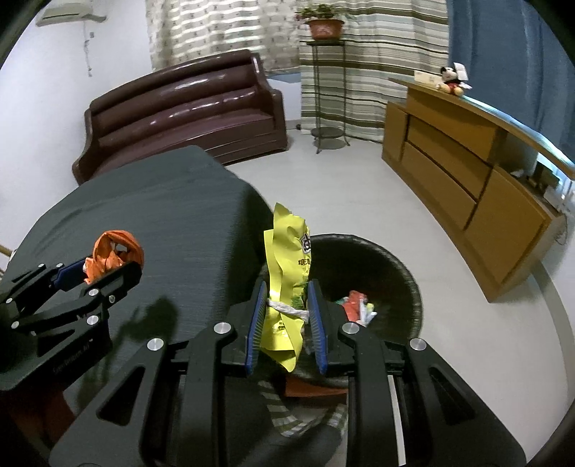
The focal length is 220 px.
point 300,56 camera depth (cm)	162
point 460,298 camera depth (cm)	69
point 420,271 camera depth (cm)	83
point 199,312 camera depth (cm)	17
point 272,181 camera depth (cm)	145
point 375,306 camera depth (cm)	36
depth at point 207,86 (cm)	165
